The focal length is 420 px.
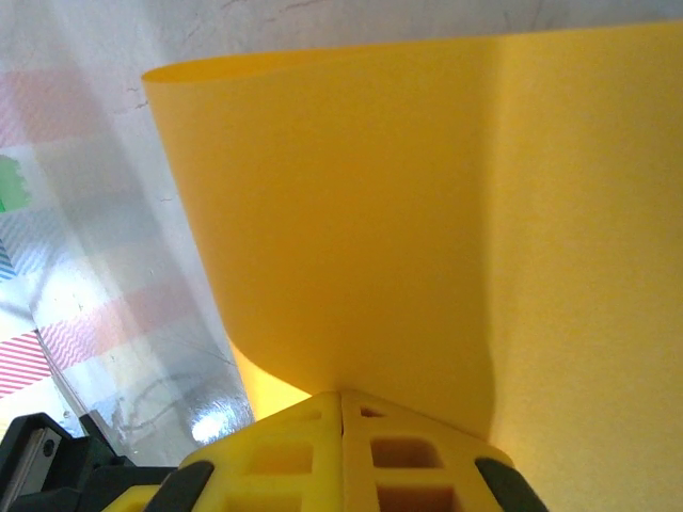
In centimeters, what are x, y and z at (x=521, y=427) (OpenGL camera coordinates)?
(2.8, -2.6, -6.4)

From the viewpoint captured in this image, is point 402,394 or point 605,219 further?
point 402,394

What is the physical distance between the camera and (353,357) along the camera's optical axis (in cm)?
8.2

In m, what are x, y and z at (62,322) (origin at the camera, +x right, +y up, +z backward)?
(-0.242, -0.057, -0.366)

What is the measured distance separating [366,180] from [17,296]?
2.354 feet

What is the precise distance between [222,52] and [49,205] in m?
0.219

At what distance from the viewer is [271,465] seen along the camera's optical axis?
0.226 ft

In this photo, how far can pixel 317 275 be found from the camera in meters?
0.079

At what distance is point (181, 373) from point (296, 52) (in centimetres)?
14.3

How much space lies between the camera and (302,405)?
0.082 meters

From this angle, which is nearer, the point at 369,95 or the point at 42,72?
the point at 369,95

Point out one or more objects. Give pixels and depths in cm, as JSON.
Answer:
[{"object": "paper", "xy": [427, 213], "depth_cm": 5.9}]

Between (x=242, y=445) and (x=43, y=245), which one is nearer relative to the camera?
(x=242, y=445)

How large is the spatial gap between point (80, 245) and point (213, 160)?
182mm

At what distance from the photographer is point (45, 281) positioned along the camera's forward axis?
1.175ft

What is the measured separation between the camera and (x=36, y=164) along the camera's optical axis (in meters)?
0.233

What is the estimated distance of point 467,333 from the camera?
63 mm

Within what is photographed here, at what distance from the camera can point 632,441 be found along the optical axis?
5.4 centimetres
